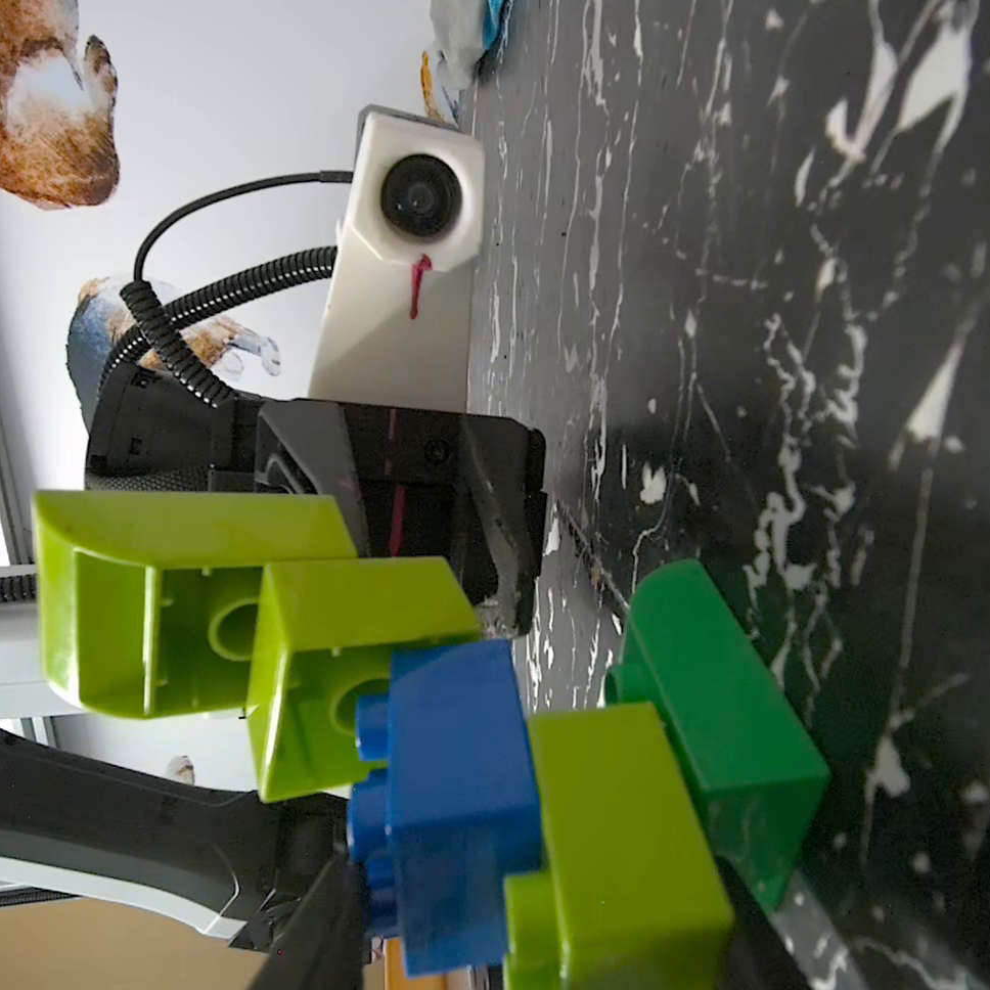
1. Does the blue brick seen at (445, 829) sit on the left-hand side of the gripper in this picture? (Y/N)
Y
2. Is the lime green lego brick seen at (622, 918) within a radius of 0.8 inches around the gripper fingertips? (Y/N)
N
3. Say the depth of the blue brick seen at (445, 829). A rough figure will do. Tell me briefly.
About 3 inches from the camera.
